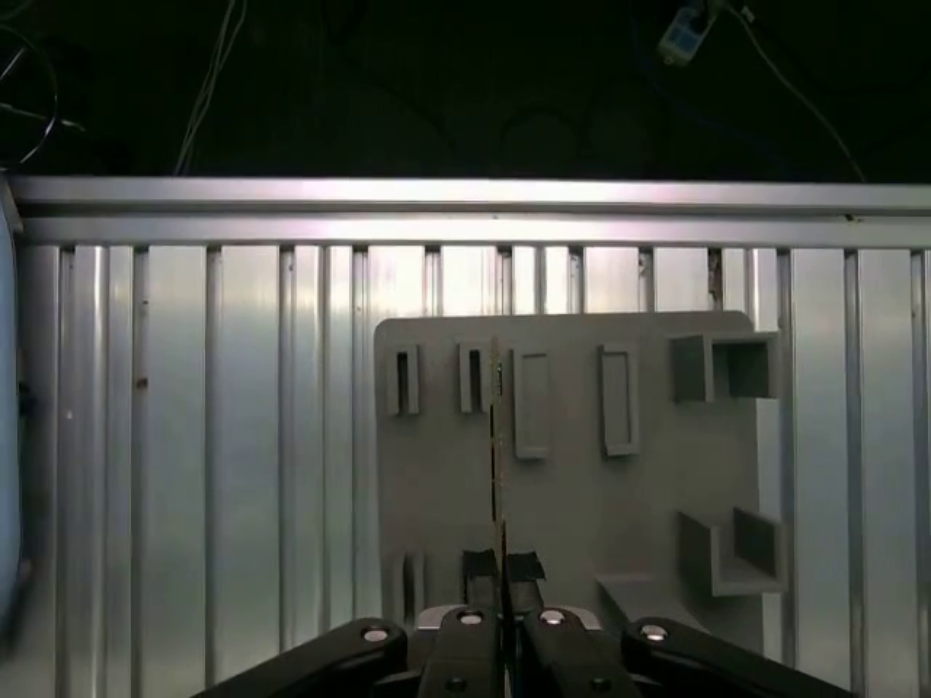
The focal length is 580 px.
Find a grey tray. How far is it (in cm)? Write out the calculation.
Pixel: (582, 502)
Edges: (380, 488), (757, 479)
Span in pixels = √((757 − 380)² + (488 − 479)²) = 377 px
Actual span ≈ 20.6 cm
Depth = focal length × actual span / span in pixels = 580 × 20.6 / 377 = 31.7 cm
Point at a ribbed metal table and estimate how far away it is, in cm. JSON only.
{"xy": [220, 438], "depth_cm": 31.1}
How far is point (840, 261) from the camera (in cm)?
32.6
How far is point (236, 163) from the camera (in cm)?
114.8
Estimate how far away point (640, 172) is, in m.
1.175
